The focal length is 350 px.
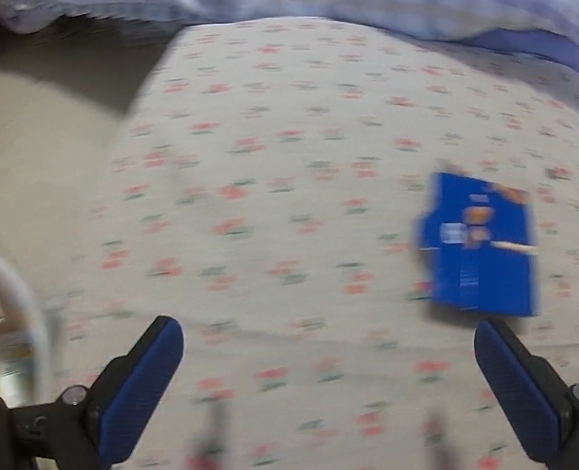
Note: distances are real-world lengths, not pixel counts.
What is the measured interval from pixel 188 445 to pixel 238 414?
32 millimetres

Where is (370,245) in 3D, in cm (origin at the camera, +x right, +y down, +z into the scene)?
(4.7, 0.6, 20.2)

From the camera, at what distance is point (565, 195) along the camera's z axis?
223 mm

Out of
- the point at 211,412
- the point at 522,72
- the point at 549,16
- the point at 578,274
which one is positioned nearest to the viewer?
the point at 211,412

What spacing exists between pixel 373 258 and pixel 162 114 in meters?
0.198

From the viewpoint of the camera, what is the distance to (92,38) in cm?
84.7

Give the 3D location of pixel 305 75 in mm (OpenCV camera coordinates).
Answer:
(11, -133, 271)

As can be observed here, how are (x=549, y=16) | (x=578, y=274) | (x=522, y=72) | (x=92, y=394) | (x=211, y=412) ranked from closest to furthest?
(x=92, y=394) → (x=211, y=412) → (x=578, y=274) → (x=549, y=16) → (x=522, y=72)

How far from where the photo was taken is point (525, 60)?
0.295m

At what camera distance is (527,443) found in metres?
0.061

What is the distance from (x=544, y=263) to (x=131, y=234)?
280 millimetres

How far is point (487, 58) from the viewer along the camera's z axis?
298 mm

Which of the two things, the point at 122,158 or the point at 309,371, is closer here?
the point at 309,371

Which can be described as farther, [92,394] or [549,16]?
[549,16]

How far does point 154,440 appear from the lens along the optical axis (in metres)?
0.150

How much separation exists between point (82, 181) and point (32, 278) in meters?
0.216

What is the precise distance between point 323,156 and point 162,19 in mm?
459

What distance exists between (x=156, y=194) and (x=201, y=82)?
11.5 cm

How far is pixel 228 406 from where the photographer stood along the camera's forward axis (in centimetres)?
16.0

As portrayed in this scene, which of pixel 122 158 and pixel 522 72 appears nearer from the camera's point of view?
pixel 122 158

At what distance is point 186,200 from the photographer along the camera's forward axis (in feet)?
0.712

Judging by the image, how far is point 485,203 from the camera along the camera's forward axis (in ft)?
0.638

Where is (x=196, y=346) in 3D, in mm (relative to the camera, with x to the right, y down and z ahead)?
(-50, 59, 174)
